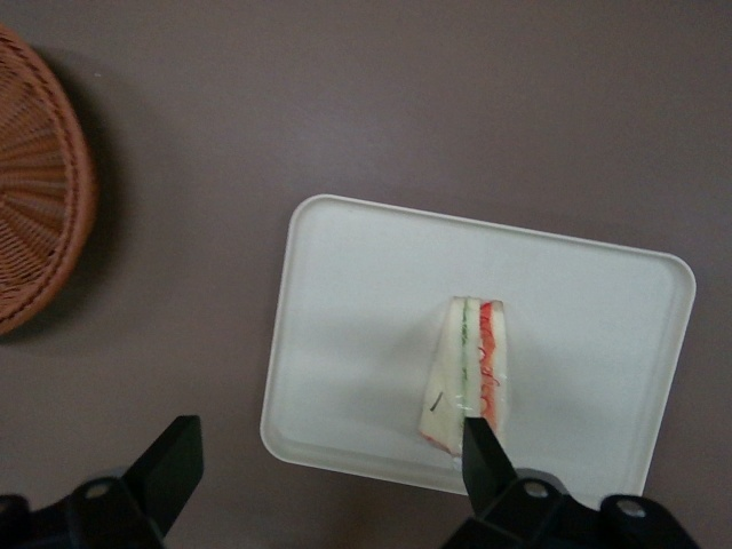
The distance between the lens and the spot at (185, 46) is 41.0cm.
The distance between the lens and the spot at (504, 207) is 41.2cm.
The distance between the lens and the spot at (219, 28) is 40.7cm.
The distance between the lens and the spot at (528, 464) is 43.6cm.
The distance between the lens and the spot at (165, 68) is 41.2cm.
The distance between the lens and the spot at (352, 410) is 43.9cm.
